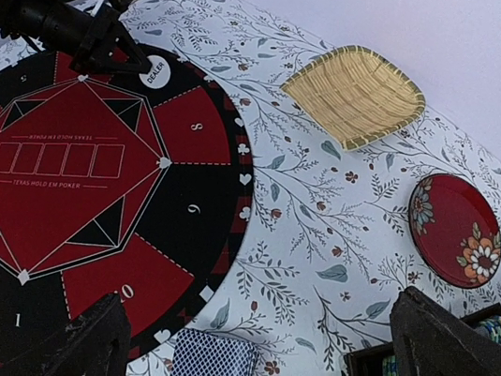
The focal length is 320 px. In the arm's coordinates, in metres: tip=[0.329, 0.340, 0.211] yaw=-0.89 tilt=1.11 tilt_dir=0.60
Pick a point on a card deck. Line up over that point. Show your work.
Card deck: at (215, 357)
Where the gripper would land: (232, 342)
Error right in the image ~ -0.014 m
Error up in the image ~ -0.014 m
Image right, in the arm's axes = (cos(yaw), sin(yaw)) = (cos(-0.89), sin(-0.89)) = (0.629, -0.777)
Image up, in the arm's axes = (-sin(yaw), cos(yaw)) = (0.777, 0.629)
Move = error right * image right + error up * image up = -0.014 * (0.629, -0.777) + (-0.014) * (0.777, 0.629) = (-0.020, 0.002) m
Goal = tip + move = (0.329, 0.340) + (-0.020, 0.002) = (0.309, 0.342) m
Length of the move = sqrt((-0.020)**2 + 0.002**2) = 0.02010 m
Lined up already (within 0.02 m)? 0.02010 >= 0.02, so no
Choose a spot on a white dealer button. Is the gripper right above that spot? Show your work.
White dealer button: at (154, 73)
Where the gripper would land: (232, 342)
Error right in the image ~ -0.119 m
Error up in the image ~ 0.337 m
Image right, in the arm's axes = (cos(yaw), sin(yaw)) = (cos(-0.89), sin(-0.89)) = (0.629, -0.777)
Image up, in the arm's axes = (-sin(yaw), cos(yaw)) = (0.777, 0.629)
Move = error right * image right + error up * image up = -0.119 * (0.629, -0.777) + 0.337 * (0.777, 0.629) = (0.187, 0.304) m
Goal = tip + move = (0.329, 0.340) + (0.187, 0.304) = (0.516, 0.644) m
Length of the move = sqrt(0.187**2 + 0.304**2) = 0.357 m
Lined up (within 0.02 m)? 0.357 >= 0.02, so no
